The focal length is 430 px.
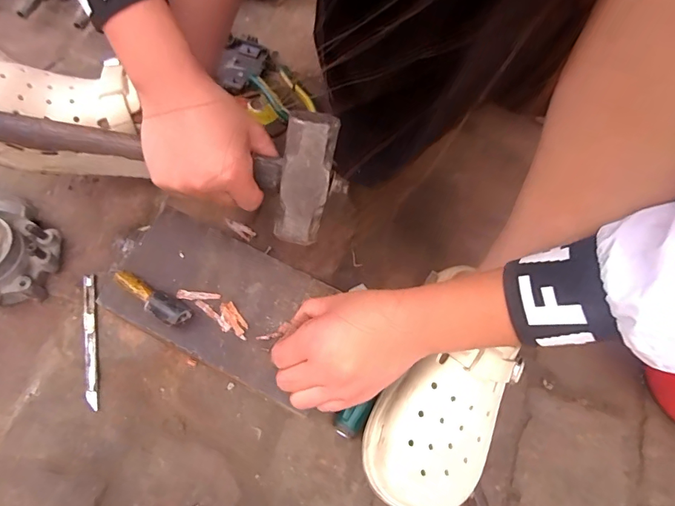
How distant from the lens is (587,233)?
11.27 inches

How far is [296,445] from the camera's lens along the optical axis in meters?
0.424

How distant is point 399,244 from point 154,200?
301 mm

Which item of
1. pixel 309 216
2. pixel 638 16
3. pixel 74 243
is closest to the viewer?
pixel 638 16

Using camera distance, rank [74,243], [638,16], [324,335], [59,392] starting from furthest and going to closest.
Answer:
[74,243] → [59,392] → [324,335] → [638,16]

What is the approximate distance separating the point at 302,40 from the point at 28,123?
425mm

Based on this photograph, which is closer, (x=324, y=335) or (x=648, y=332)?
(x=648, y=332)

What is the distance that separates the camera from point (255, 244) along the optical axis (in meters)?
0.501

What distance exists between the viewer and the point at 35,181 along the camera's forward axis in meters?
0.491

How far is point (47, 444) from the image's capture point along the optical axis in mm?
387

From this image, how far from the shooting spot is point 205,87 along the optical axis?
323 mm

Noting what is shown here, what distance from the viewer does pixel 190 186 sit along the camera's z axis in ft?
1.076

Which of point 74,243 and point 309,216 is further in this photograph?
point 74,243

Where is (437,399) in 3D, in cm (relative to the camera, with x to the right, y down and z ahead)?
(8.4, 12.5, 37.2)

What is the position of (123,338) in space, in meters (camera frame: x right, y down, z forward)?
(-0.224, 0.089, 0.437)

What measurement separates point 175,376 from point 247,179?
0.226 m

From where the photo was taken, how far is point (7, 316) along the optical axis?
1.378ft

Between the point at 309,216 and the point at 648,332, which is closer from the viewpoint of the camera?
the point at 648,332

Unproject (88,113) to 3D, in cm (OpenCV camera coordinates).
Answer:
(-24.1, -13.5, 40.3)

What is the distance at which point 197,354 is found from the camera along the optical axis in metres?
0.386

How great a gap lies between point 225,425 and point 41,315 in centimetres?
22.3

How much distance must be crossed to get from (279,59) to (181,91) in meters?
0.358

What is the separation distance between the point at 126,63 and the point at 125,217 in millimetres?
220
